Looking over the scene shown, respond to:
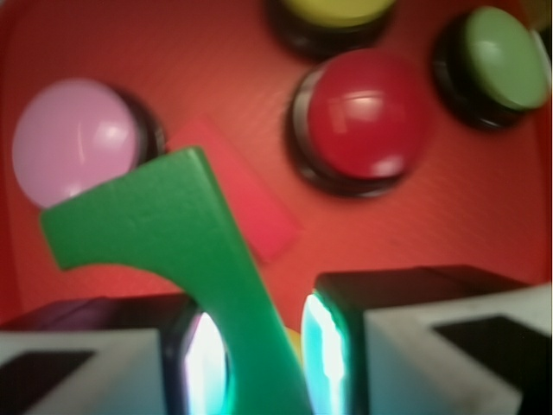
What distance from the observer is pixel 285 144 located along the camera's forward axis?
0.578 ft

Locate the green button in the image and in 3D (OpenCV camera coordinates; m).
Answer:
(501, 60), at (0.145, -0.092, 0.156)

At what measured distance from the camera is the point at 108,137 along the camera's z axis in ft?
0.453

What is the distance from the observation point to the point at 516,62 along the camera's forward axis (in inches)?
6.18

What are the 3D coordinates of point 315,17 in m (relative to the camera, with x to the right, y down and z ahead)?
(0.029, -0.108, 0.152)

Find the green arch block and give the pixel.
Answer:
(174,251)

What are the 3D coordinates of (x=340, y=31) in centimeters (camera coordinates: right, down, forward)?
(4.5, -10.3, 15.8)

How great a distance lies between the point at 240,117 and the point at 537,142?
218mm

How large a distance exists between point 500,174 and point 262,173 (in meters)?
0.168

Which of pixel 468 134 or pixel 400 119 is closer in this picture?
pixel 400 119

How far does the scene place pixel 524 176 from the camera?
0.622 ft

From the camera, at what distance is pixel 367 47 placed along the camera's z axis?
17.6 centimetres

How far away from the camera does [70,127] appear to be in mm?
134

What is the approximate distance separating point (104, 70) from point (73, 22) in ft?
0.134

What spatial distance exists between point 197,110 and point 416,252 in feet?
0.541

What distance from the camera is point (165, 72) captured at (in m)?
0.171

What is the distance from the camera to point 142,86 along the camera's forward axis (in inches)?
6.69

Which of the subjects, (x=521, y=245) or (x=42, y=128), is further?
(x=521, y=245)
